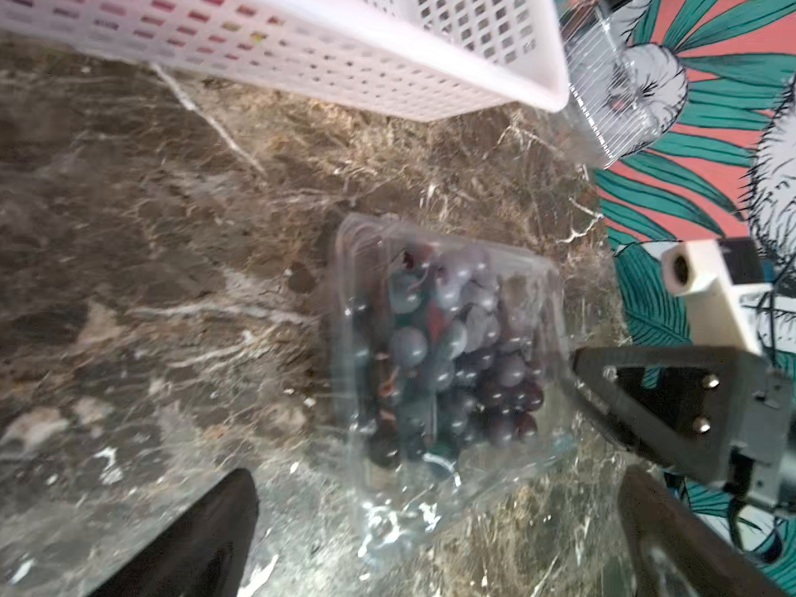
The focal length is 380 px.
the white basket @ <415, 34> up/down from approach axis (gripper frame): up by 0.10 metres
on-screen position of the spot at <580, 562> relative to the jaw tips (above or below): below
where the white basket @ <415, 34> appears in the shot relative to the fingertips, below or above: above
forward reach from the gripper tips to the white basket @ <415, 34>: 0.10 metres
